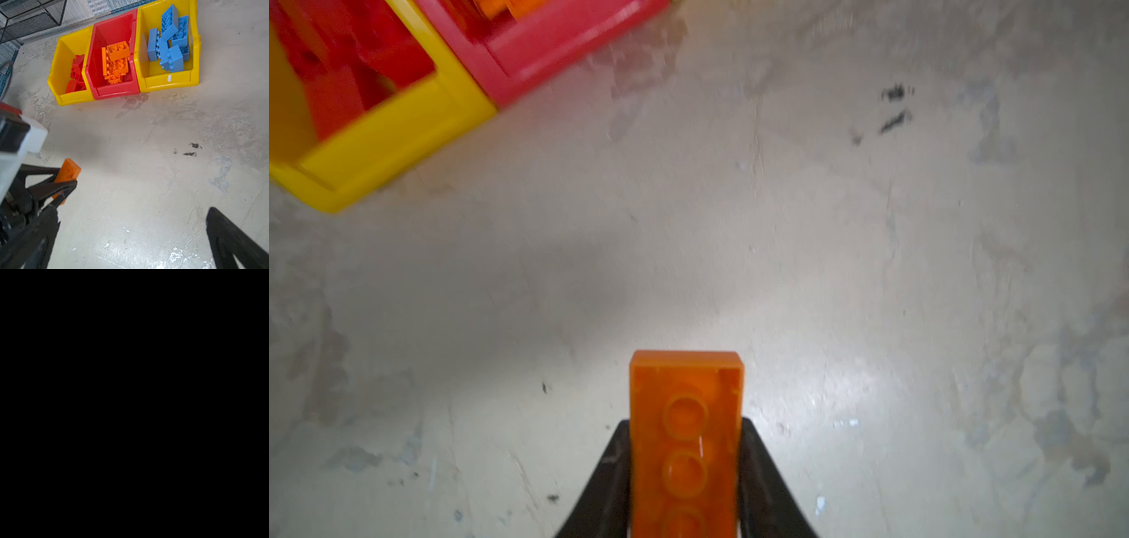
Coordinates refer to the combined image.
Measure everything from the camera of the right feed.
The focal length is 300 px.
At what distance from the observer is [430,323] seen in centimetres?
20.1

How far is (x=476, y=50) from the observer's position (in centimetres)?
15.8

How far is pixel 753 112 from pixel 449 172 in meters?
0.211

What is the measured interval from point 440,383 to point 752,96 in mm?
274

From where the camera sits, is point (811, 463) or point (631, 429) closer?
point (631, 429)

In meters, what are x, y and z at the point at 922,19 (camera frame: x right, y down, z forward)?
(0.159, -0.150, 0.199)

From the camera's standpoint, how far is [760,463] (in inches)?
2.65

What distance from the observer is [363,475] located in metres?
0.197

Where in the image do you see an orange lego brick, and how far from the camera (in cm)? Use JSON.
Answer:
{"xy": [686, 396], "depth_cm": 7.2}

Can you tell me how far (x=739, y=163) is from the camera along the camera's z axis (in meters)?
0.199

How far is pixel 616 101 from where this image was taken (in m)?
0.205

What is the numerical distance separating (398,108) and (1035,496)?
0.422 meters

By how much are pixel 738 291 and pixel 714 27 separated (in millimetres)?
168

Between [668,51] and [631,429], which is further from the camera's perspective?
[668,51]

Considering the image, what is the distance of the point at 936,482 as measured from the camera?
7.22 inches

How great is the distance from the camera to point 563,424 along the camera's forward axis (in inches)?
7.64

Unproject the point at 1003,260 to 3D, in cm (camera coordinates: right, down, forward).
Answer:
(20.1, 0.0, 18.9)
